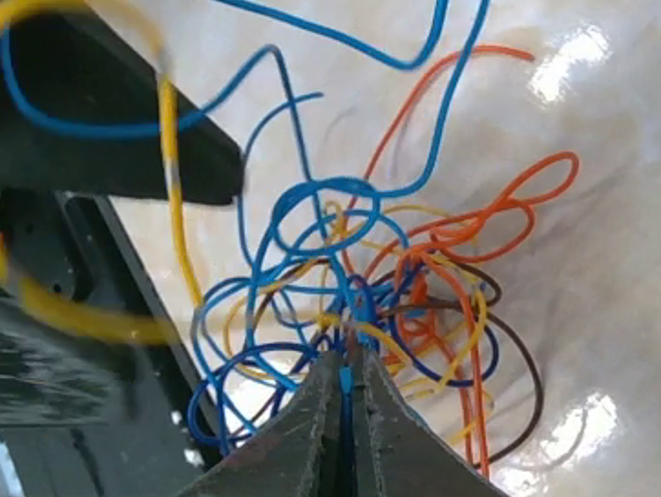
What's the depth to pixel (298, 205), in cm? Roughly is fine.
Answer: 27 centimeters
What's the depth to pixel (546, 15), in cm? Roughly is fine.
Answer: 21 centimeters
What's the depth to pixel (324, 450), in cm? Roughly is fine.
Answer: 9 centimeters
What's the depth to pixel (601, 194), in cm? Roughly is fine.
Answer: 20 centimeters
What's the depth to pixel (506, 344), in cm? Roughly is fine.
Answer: 21 centimeters
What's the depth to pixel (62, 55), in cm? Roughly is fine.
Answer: 15 centimeters
